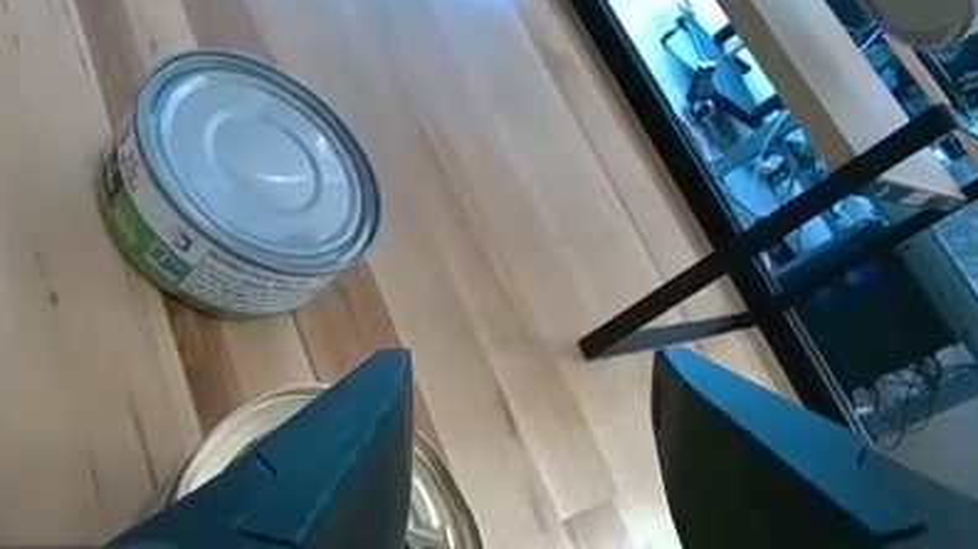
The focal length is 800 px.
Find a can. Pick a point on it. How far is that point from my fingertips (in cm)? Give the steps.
Where the fingertips would meet: at (549, 379), depth ~ 10.9 cm
Can: at (238, 181), depth ~ 24.1 cm
Forward = object depth - fingertip depth = 24.1 - 10.9 = 13.2 cm
Right of the fingertips ~ -8.1 cm
Down from the fingertips ~ -3.7 cm
Total distance = sqrt(forward**2 + right**2 + down**2) = sqrt(13.2**2 + (-8.1)**2 + (-3.7)**2) = 15.9 cm
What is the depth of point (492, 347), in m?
0.333
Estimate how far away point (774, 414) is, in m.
0.083
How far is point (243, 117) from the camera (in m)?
0.256
